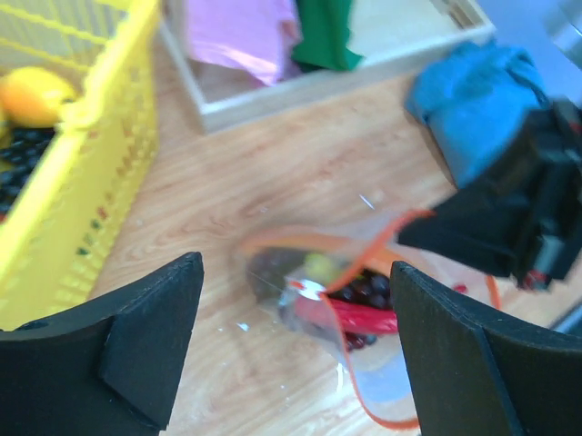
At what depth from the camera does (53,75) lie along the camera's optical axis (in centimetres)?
39.1

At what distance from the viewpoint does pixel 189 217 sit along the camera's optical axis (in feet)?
1.570

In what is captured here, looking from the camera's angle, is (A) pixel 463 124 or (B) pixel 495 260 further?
(A) pixel 463 124

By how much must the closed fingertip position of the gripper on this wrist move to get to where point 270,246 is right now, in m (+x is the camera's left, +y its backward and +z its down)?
(0.030, -0.273, 0.012)

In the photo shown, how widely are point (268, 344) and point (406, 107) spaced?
44.7cm

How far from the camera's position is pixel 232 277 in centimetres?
46.3

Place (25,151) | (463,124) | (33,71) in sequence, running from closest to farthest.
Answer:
(33,71)
(25,151)
(463,124)

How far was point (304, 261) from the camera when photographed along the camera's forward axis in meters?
0.374

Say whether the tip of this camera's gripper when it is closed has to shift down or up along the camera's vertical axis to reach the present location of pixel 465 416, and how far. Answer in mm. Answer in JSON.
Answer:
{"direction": "down", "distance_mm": 27}

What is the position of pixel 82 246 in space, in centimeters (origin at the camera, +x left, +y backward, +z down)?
(20.9, -34.2, 2.5)

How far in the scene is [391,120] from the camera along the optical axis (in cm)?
59.5

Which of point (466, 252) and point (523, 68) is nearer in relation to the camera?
point (466, 252)

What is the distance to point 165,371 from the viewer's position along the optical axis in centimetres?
11.1

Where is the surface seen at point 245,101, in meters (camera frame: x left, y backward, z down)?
(0.072, -0.493, -0.167)

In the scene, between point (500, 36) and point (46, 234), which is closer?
point (46, 234)

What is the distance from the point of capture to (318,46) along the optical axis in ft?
1.532

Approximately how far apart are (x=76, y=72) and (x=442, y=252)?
42.9cm

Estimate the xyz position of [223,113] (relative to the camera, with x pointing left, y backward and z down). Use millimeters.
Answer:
(102, -491, -150)

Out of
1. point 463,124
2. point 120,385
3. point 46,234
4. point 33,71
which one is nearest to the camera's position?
point 120,385

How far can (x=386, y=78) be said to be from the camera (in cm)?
62.1

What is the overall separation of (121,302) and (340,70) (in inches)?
19.93

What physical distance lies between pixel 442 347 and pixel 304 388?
15.01 inches

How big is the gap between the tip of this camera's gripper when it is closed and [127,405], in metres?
0.080

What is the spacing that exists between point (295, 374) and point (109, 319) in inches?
15.60

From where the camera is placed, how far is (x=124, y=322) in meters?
0.084

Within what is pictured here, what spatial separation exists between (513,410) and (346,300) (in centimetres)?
27.8

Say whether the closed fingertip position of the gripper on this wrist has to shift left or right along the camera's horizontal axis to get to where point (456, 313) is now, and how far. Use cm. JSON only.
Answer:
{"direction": "right", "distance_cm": 4.1}
